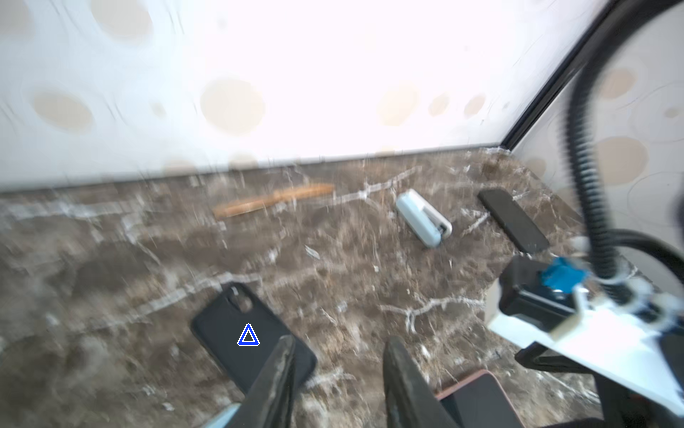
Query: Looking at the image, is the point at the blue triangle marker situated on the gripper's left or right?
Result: left
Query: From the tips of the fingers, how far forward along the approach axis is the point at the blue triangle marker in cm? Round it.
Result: about 14 cm
